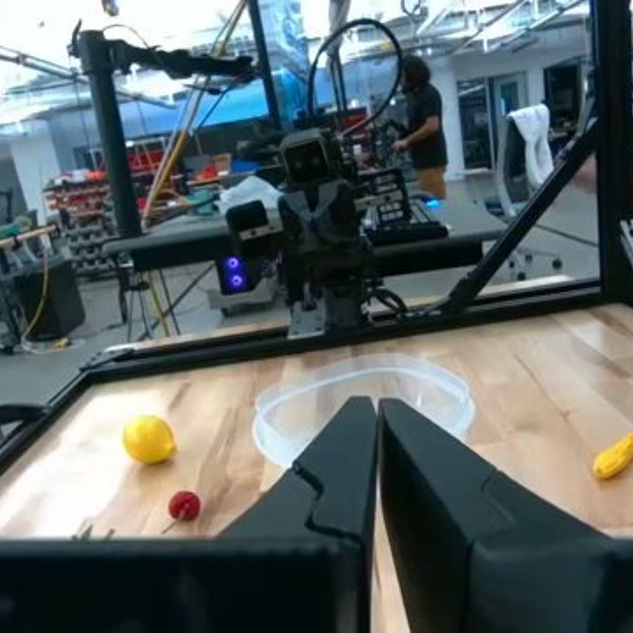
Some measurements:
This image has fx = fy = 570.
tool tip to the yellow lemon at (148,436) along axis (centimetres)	34.7
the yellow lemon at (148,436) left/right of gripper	left
